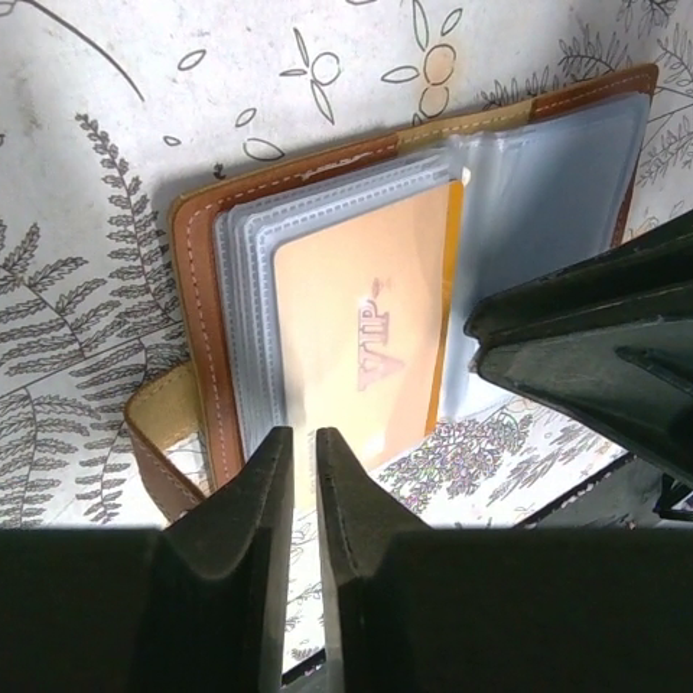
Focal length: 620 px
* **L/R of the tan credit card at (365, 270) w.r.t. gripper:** Right
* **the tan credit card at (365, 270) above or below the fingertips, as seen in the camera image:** Above
